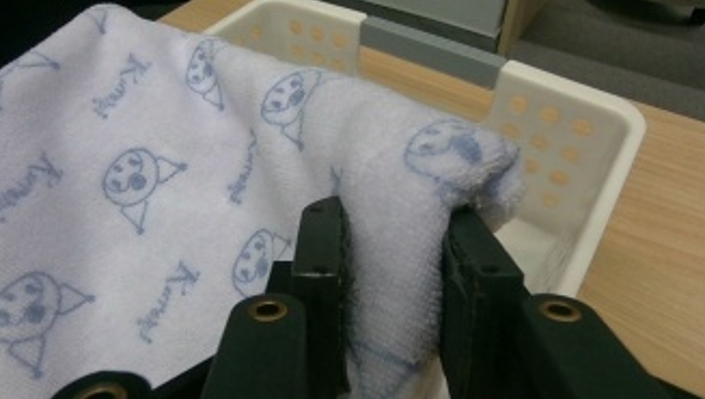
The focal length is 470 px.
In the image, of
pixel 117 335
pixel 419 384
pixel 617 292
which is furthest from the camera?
pixel 617 292

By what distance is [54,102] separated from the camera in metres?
0.160

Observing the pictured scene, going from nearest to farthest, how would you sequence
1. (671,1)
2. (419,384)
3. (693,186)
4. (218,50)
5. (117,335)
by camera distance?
(419,384), (117,335), (218,50), (693,186), (671,1)

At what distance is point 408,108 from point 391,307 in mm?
43

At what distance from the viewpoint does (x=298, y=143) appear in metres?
0.128

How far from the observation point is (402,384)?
8.3 centimetres

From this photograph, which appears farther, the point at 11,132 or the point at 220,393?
the point at 11,132

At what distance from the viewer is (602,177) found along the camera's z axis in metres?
0.191

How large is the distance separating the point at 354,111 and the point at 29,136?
0.361 ft

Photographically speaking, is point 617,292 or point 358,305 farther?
point 617,292

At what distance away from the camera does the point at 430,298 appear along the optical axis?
85 millimetres

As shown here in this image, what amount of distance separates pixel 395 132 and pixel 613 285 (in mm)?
194

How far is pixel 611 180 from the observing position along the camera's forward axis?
0.563ft

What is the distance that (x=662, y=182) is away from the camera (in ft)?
0.917

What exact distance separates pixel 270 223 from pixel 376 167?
0.052 meters

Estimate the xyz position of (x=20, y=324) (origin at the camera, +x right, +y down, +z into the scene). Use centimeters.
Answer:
(-8.7, 3.3, 12.0)

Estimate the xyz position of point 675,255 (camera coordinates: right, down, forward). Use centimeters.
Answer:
(16.9, 2.9, 24.6)

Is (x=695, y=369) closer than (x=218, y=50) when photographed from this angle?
No

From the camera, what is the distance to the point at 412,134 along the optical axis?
0.093 m

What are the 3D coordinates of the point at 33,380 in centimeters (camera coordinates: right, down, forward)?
(-8.1, 4.6, 11.5)

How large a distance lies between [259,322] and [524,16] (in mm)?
1512

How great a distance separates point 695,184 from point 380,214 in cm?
27.3

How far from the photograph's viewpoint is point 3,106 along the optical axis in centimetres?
14.1
